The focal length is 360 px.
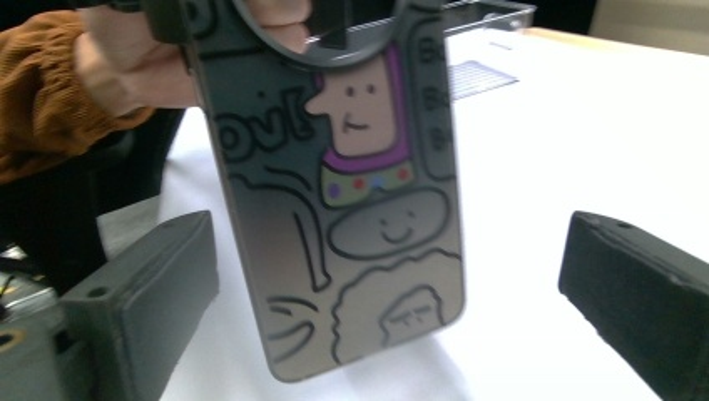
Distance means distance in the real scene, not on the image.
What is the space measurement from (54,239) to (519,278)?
0.557 metres

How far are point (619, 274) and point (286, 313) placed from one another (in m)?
0.088

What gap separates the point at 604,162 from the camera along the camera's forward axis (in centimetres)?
25.5

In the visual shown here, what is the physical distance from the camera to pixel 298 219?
3.86 inches

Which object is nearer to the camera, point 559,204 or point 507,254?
point 507,254

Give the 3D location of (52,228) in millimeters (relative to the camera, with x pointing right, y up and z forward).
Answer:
(-385, -36, 461)

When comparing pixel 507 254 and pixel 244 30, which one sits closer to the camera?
pixel 244 30

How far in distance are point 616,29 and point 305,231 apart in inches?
71.09

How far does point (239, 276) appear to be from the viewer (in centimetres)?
22.4

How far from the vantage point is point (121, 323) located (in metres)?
0.068

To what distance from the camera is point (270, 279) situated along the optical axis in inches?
3.90

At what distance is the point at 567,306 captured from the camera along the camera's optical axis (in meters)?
0.172

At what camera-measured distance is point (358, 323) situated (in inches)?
4.46

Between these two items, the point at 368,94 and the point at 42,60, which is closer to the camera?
the point at 368,94

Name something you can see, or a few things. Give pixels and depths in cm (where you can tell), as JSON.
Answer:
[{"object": "orange sleeve", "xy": [42, 92]}, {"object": "white counter", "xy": [586, 126], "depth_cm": 29.8}, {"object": "grey phone case", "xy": [350, 208], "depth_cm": 10.1}]

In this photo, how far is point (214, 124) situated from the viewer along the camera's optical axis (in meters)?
0.086

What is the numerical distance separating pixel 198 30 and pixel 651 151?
303 mm

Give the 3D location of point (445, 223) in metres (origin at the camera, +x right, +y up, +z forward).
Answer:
(0.028, -0.007, 0.111)
